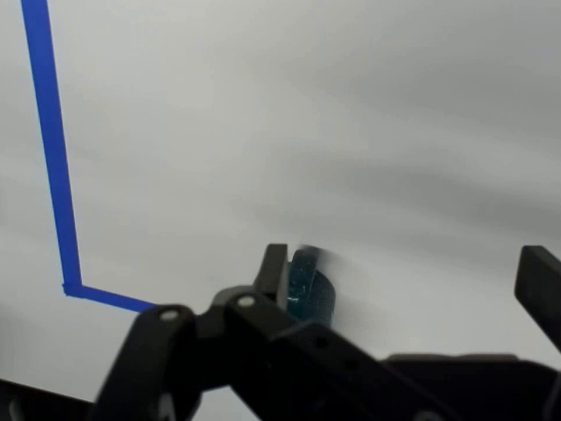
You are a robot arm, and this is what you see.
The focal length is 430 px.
am i right that the spot at pixel (258, 225) is further from camera than the spot at pixel (113, 308)
Write 1 for yes and 0 for no.
0

So is the spot at pixel (106, 20) further from the camera than 500 millimetres, would you say? Write 1 for yes and 0 for no.
0

What is the depth value of the spot at pixel (400, 114) in millimeters? Roughly is fine. Don't use digits.
Three hundred fifty-one millimetres.

Which of the spot at pixel (279, 335) or the spot at pixel (82, 355) is the shorter distance from the camera?
The spot at pixel (279, 335).

What is the depth value of the spot at pixel (107, 402) in millimeters? Roughly is fine. Don't use digits.
Eighty-four millimetres.

what's the real distance the spot at pixel (107, 402) to the spot at pixel (258, 225)
(Unit: millimeters) Roughly is fine. Don't use digits.
Three hundred sixty-four millimetres.

What's the spatial distance between the spot at pixel (279, 335) and the spot at pixel (400, 114) in millimeters? Roughly is fine. Don't use digits.
Two hundred ninety-six millimetres.

